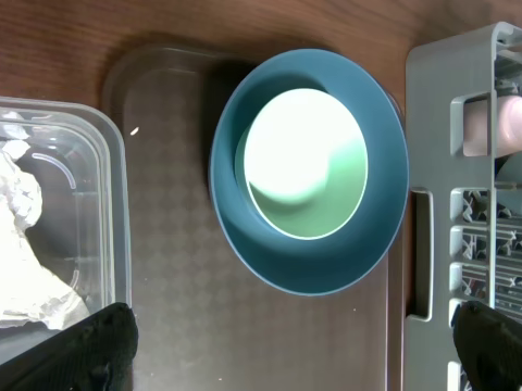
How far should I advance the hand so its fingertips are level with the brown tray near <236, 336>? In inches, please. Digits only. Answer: 5.9
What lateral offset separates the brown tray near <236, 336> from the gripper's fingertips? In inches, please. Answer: left: 1.9
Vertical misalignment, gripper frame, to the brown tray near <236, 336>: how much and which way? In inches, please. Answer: down: 6.8
